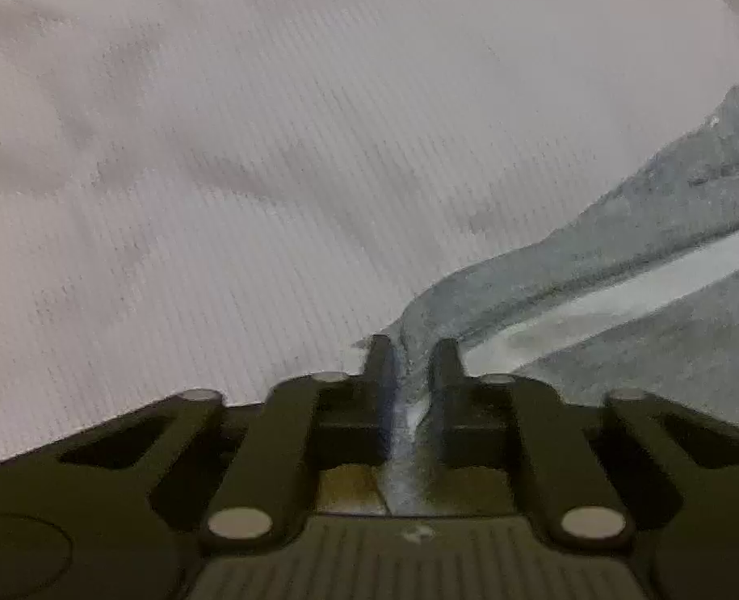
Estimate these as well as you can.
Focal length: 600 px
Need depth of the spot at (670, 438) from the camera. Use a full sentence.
From where the picture was taken, the spot at (670, 438) is about 3.1 inches away.
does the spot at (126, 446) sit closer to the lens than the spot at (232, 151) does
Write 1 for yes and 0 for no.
1
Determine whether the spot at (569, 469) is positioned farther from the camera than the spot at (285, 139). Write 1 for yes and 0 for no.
0
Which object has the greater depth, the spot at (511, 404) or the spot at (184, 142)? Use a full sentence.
Between the spot at (511, 404) and the spot at (184, 142), the object deeper in the scene is the spot at (184, 142).
